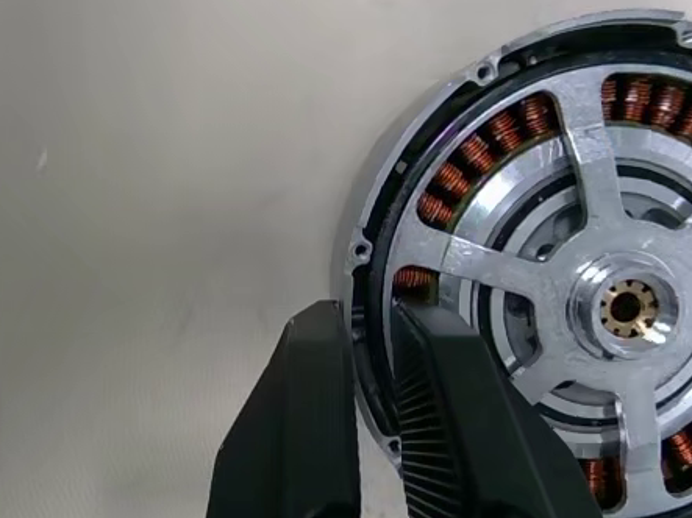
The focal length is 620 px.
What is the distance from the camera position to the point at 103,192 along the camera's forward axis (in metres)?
0.11

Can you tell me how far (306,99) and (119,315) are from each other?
56 millimetres

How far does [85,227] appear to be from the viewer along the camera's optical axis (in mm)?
113

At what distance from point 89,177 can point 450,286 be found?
6.9 cm

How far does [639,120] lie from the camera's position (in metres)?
0.11

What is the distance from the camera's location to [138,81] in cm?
11.3

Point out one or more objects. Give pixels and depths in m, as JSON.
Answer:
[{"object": "motor housing", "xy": [591, 295], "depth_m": 0.105}, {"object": "spoked rotor", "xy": [624, 301], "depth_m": 0.110}]

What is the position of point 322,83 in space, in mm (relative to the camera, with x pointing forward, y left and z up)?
(122, 5, 35)

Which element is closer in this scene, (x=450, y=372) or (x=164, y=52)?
(x=450, y=372)

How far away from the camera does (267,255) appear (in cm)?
12.2

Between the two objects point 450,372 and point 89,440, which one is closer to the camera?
point 450,372

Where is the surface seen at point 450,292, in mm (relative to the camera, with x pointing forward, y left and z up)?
(109, -18, -6)

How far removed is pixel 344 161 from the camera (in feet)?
0.41

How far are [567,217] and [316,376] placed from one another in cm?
6.2

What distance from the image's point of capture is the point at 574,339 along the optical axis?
10.7cm

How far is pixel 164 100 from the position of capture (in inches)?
4.52

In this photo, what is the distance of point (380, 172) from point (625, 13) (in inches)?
1.95
